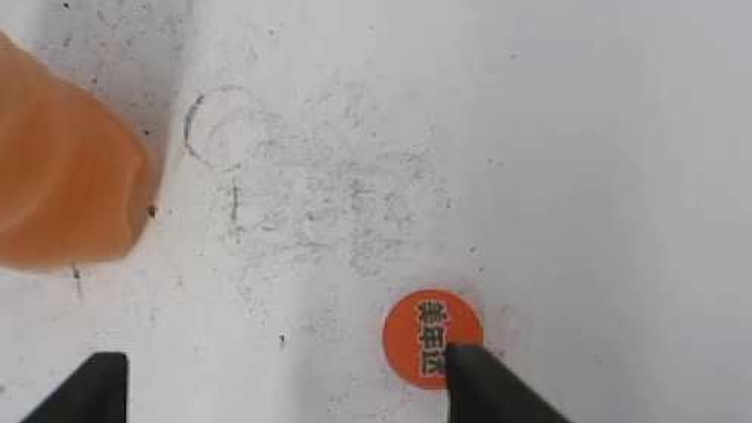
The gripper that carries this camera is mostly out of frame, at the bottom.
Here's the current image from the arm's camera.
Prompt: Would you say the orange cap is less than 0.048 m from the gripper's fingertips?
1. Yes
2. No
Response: 2

